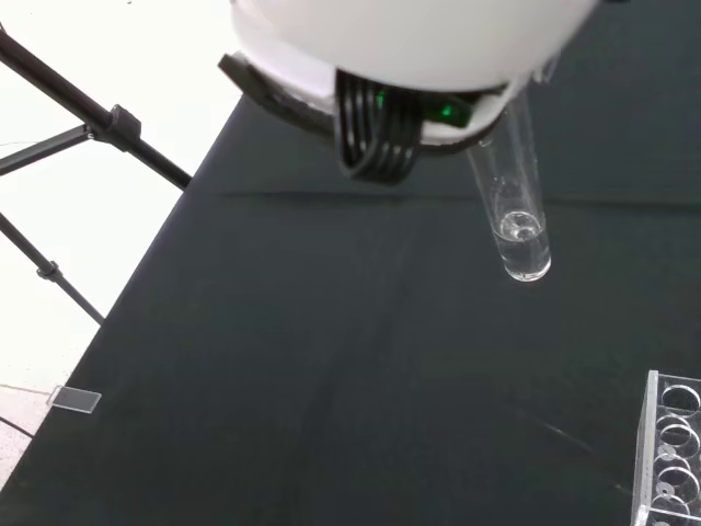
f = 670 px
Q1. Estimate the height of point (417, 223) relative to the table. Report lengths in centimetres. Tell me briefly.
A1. It's 0.0 cm up.

